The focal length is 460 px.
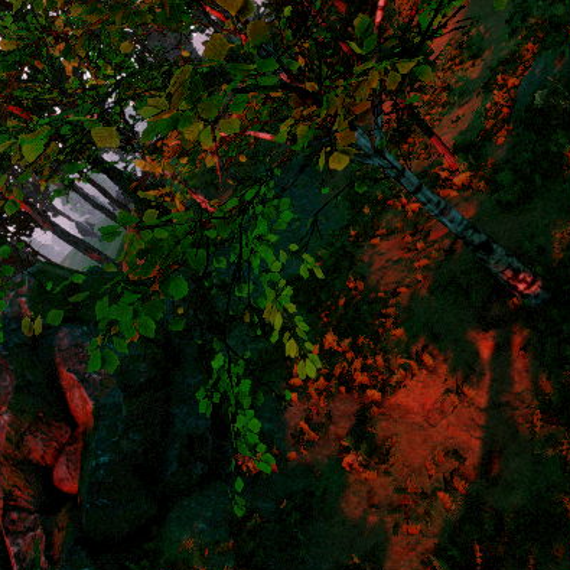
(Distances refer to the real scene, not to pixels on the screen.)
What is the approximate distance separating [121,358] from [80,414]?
126 cm

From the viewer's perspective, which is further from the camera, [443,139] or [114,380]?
[443,139]

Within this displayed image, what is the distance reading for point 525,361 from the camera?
20.2 ft

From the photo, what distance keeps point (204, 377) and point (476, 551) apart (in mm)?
5940

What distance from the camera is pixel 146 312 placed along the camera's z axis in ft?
11.2

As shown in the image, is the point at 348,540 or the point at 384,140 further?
the point at 348,540

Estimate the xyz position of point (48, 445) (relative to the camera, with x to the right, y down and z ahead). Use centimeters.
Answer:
(-450, 299, 913)

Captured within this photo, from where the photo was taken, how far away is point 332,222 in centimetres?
1562

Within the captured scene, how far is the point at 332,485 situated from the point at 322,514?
43 cm

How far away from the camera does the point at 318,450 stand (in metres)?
8.05

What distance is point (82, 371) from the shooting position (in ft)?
31.1

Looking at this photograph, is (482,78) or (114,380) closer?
(114,380)

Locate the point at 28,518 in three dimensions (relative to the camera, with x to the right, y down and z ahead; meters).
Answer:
(-4.58, 4.11, 8.68)

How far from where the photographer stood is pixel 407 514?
643 centimetres

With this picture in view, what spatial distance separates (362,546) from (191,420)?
12.2 ft

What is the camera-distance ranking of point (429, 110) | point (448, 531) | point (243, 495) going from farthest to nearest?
point (429, 110) → point (243, 495) → point (448, 531)

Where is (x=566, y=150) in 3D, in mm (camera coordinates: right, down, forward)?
(4386, -2112, 7011)

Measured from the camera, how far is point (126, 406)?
862 centimetres

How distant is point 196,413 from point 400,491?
4043mm

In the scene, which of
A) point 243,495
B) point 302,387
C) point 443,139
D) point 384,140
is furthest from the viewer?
point 443,139

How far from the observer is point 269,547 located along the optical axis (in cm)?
717

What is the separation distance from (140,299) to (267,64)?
1.95 m

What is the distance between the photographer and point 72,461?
8897mm
